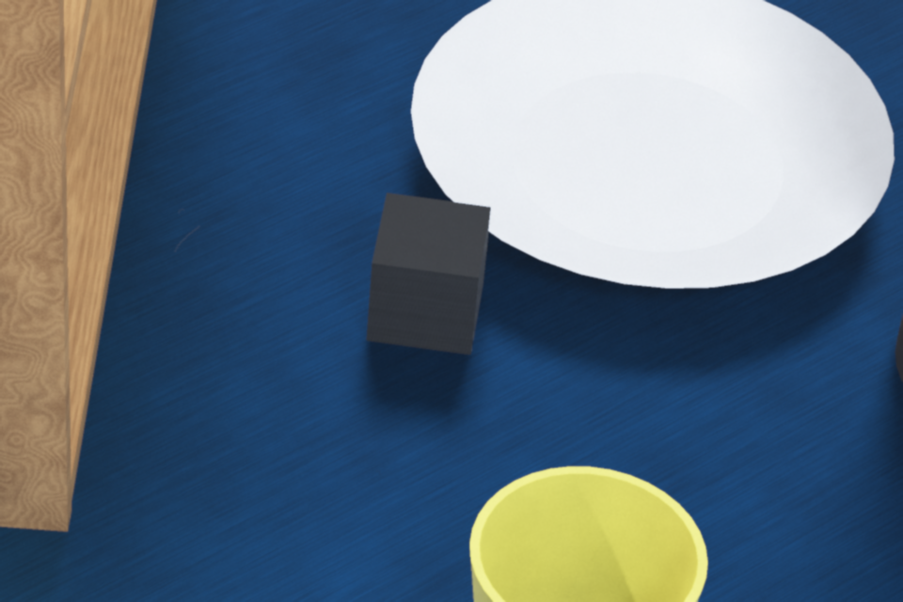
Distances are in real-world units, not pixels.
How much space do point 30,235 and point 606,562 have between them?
221 millimetres

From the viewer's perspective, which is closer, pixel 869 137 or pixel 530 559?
pixel 530 559

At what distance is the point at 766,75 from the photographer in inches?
53.83

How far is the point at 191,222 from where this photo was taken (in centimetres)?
129.2

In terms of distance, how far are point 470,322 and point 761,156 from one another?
0.172 metres

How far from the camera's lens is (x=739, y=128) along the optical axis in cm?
135.2

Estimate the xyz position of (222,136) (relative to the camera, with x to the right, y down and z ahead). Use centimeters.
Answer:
(-9.4, -6.7, 133.1)

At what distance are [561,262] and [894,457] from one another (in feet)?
0.483

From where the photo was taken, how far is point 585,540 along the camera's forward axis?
1091 mm

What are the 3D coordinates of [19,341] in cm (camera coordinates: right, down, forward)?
(-14.7, 1.4, 110.4)

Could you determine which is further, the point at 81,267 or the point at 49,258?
the point at 81,267

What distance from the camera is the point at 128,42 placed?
4.439ft

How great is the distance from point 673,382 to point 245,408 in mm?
164

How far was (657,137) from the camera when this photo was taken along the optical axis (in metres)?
1.344

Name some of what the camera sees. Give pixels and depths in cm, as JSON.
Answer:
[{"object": "block", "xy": [428, 273], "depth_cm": 122.2}]

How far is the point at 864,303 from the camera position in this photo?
1.285 m

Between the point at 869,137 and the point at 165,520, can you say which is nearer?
the point at 165,520

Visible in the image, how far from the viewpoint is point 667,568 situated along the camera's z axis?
107.6 centimetres
